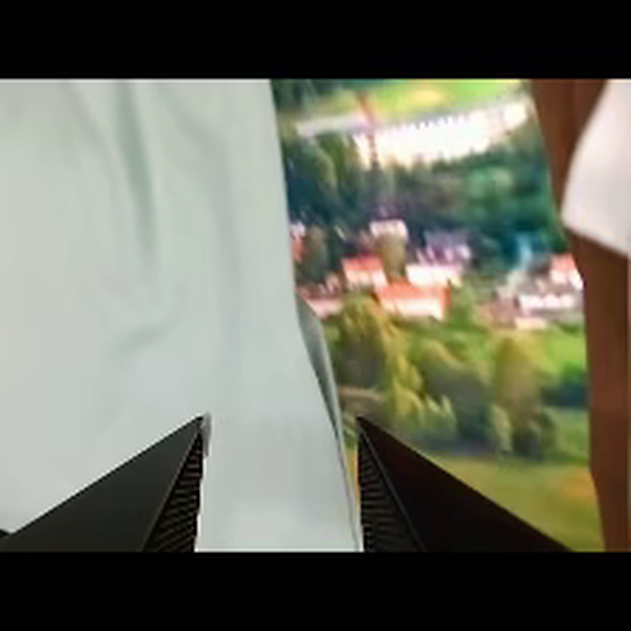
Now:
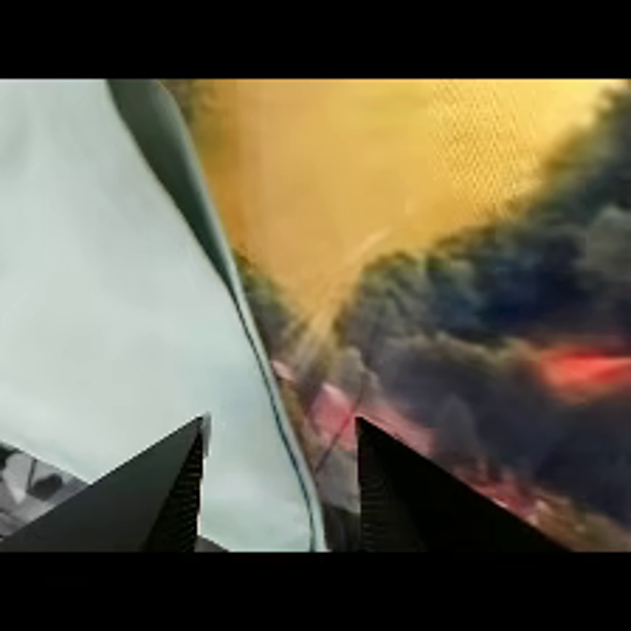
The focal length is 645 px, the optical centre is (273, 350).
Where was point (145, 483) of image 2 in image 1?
on the gripper
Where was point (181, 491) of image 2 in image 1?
on the gripper
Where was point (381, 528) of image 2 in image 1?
on the gripper
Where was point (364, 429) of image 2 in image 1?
on the gripper
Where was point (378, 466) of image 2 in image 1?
on the gripper
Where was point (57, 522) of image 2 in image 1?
on the gripper
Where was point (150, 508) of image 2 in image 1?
on the gripper
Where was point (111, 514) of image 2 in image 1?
on the gripper
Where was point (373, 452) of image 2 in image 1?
on the gripper
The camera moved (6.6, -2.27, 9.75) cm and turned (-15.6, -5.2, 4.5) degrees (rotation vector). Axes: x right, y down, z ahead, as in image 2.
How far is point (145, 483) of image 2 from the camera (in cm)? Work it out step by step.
In image 1: it moves with the camera, so can't triangulate
Depth ≈ 15.1 cm
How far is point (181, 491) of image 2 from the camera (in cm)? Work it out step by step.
In image 1: it moves with the camera, so can't triangulate
Depth ≈ 16.8 cm
